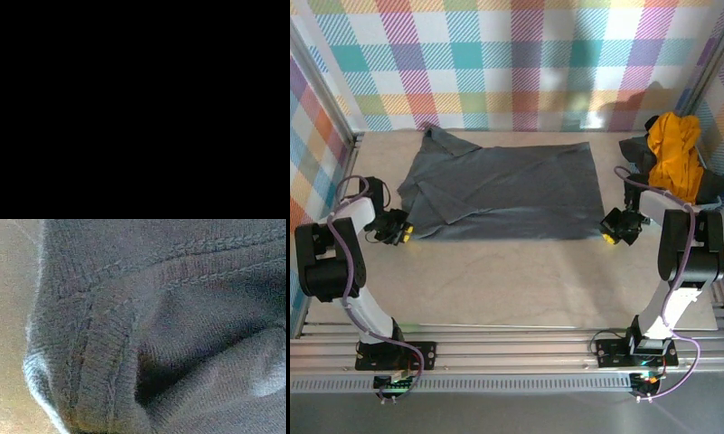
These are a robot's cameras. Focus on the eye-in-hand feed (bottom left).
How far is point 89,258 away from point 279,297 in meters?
0.054

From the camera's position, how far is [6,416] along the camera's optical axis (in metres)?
0.092

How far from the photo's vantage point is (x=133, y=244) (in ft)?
0.254

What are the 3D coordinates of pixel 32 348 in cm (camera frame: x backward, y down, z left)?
(-7.6, 0.5, 2.2)

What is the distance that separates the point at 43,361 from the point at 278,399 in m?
0.081

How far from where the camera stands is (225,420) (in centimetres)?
11.8

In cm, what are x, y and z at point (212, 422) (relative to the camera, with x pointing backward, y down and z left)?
(-11.6, 2.8, -2.0)

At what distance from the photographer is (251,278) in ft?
0.311

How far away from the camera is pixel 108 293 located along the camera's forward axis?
77mm

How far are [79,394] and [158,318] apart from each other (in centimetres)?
2.6

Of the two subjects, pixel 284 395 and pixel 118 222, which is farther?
pixel 284 395

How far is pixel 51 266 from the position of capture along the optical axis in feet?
0.238

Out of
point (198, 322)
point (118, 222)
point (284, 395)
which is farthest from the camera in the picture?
point (284, 395)

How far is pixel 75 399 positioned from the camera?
75 mm

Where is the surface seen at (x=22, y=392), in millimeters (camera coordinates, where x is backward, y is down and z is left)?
(-90, 16, 29)

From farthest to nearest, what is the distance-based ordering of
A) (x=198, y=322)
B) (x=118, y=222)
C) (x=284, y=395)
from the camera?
(x=284, y=395) → (x=198, y=322) → (x=118, y=222)

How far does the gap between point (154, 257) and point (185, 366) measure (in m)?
0.031

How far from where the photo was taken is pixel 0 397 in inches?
3.46

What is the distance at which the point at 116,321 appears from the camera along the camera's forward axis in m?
0.078

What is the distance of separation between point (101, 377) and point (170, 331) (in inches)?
0.93

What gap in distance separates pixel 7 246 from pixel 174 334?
4.4cm

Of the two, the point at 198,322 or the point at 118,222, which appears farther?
the point at 198,322
